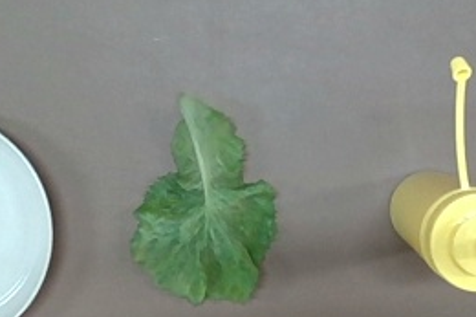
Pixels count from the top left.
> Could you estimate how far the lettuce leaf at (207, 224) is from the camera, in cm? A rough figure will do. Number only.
58
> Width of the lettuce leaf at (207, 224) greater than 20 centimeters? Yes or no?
No.
